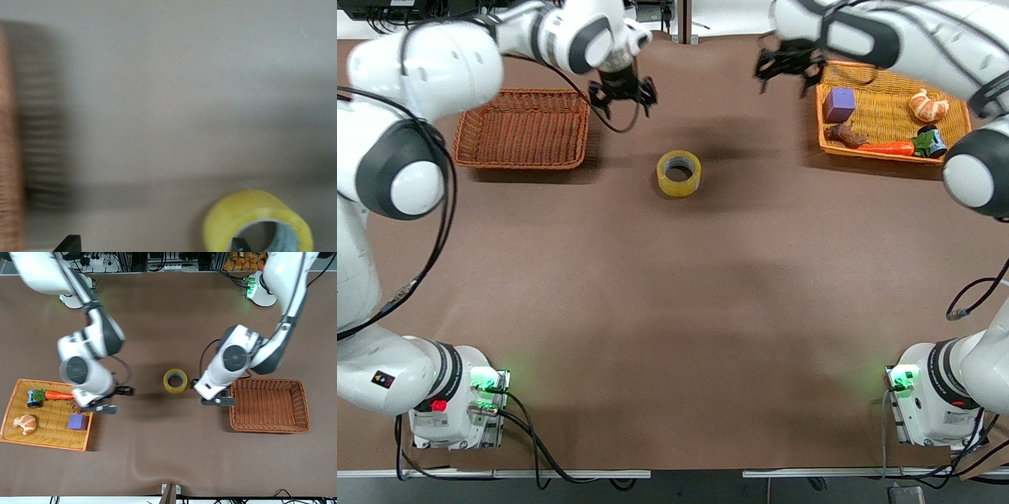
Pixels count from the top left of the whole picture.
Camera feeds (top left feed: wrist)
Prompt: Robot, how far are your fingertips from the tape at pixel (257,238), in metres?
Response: 0.193 meters

